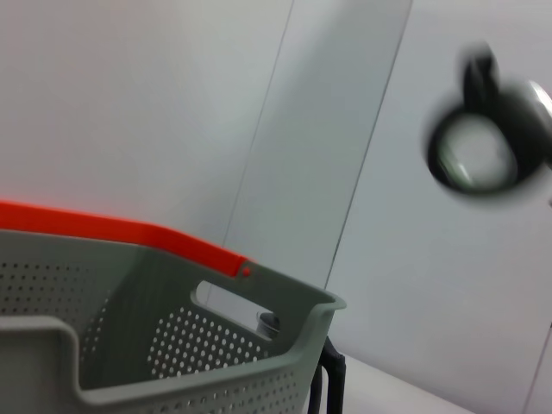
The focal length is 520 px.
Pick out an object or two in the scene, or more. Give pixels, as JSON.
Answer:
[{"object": "teacup", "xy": [482, 155]}]

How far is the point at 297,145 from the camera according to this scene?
2.637ft

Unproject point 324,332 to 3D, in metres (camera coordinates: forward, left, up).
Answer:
(0.411, -0.043, -0.096)

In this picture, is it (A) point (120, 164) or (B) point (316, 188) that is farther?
(B) point (316, 188)

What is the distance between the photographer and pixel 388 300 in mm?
973

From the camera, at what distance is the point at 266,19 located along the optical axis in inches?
26.50

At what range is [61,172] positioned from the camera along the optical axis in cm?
48.8

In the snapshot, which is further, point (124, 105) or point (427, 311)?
point (427, 311)

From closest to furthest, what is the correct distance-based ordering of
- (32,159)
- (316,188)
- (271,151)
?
(32,159), (271,151), (316,188)

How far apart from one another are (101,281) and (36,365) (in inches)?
12.84

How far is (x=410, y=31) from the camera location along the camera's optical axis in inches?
37.70

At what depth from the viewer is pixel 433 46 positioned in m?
0.942

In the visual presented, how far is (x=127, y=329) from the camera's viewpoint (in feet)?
1.803

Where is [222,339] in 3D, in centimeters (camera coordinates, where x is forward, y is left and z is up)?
(51.5, 4.7, -12.7)

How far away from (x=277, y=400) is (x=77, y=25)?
0.358 metres

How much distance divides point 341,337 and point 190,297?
1.767 feet

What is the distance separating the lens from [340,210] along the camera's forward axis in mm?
977

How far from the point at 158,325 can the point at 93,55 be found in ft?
0.898
